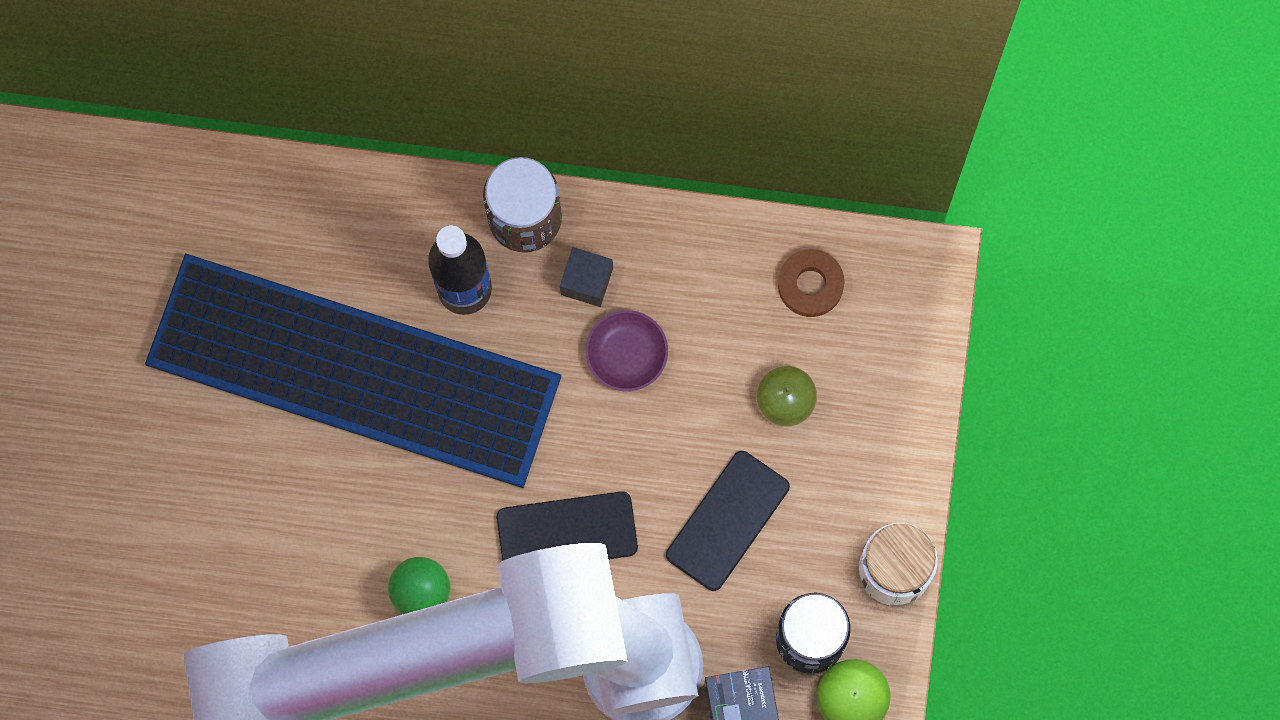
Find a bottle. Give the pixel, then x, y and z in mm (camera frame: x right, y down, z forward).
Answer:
(459, 271), at (-188, -92, 3477)

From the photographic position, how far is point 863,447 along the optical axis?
11.833 feet

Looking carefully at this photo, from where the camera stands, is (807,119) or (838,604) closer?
(838,604)

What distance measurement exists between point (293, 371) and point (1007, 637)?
1.31 meters

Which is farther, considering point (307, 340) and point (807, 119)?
point (807, 119)

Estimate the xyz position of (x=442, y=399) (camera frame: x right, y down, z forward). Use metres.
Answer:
(-0.214, 0.043, 3.603)

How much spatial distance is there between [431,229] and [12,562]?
57.9cm

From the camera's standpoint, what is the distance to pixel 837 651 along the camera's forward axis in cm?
344.7

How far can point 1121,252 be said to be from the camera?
4.62m

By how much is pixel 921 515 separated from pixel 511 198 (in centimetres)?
55.8

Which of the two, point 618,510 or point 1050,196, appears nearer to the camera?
point 618,510

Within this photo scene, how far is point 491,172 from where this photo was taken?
3546 mm

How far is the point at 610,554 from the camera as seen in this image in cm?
357.8

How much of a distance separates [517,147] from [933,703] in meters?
0.95

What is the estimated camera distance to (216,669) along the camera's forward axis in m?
3.06

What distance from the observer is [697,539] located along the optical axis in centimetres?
358.0

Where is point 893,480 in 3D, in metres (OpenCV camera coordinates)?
(0.274, 0.130, 3.599)

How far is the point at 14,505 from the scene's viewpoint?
11.818ft

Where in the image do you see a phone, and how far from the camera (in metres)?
(727, 520), 3.584 metres
